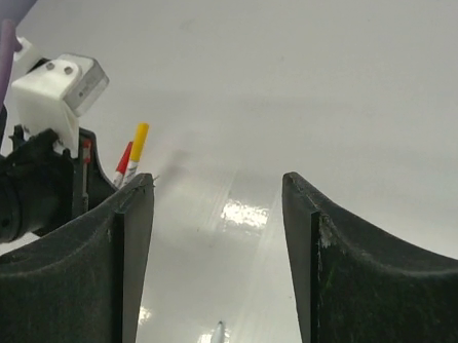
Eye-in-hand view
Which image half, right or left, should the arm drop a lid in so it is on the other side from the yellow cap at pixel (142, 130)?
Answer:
Right.
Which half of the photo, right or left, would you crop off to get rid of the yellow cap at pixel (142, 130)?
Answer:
Left.
